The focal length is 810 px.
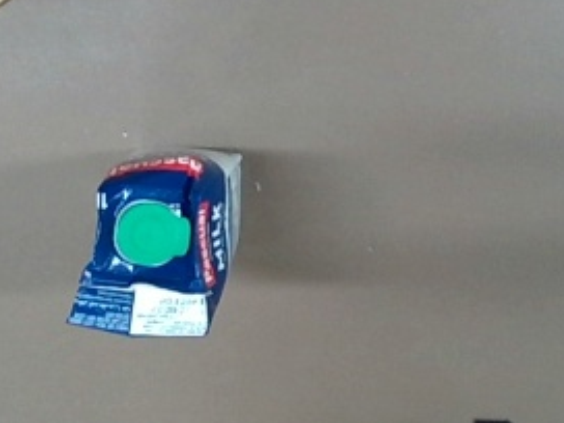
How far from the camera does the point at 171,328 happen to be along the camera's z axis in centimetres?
40.5

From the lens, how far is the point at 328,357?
2.018 feet

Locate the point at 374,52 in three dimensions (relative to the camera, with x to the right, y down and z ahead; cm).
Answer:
(6.6, -11.4, 57.3)

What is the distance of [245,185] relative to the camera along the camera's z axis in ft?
1.935

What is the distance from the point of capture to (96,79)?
574 mm

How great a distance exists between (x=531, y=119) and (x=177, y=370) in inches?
12.72

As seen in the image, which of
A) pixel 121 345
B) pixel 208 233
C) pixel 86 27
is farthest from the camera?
pixel 121 345

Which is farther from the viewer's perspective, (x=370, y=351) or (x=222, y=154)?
(x=370, y=351)

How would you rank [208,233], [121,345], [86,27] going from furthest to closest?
[121,345] > [86,27] > [208,233]

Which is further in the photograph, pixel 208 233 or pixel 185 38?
pixel 185 38

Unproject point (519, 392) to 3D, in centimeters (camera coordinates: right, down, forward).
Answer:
(18.2, 13.8, 62.2)

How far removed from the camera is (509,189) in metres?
0.593

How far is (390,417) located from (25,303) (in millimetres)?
289

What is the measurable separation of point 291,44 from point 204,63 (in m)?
0.064

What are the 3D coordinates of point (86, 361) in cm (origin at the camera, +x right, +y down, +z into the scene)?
(-14.8, 11.3, 61.4)

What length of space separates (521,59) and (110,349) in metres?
0.372

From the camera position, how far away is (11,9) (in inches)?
22.19

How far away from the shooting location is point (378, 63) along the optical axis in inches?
22.61

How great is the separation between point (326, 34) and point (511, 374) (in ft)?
0.961

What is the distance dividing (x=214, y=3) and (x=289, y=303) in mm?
227

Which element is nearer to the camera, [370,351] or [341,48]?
[341,48]

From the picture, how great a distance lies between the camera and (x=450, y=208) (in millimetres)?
595

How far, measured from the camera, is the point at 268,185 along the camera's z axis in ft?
1.935
